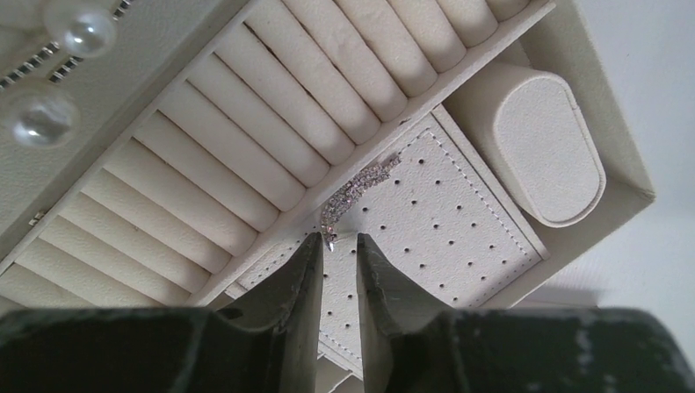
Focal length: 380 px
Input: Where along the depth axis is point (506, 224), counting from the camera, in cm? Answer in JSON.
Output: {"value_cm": 16.5}
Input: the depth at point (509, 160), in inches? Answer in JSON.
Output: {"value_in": 5.5}
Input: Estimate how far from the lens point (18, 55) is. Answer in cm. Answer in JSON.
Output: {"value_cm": 7.1}
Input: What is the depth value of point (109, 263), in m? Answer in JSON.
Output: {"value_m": 0.146}
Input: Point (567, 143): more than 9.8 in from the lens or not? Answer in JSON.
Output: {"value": false}
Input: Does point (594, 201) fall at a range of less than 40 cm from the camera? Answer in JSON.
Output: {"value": true}
